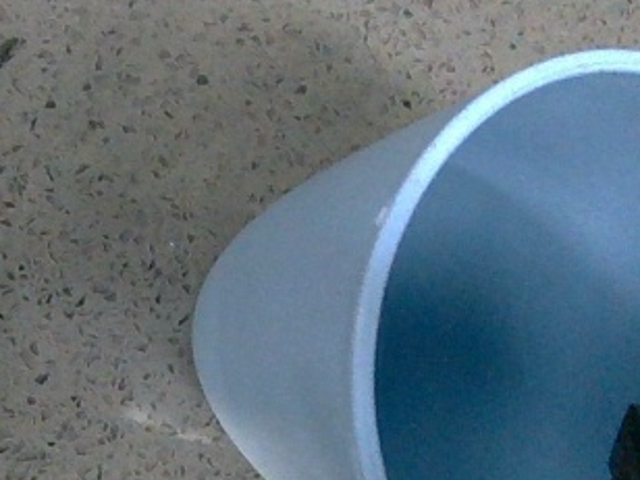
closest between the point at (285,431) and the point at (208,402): point at (285,431)
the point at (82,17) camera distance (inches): 7.1
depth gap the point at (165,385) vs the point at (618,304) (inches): 1.1
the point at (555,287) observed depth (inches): 6.4
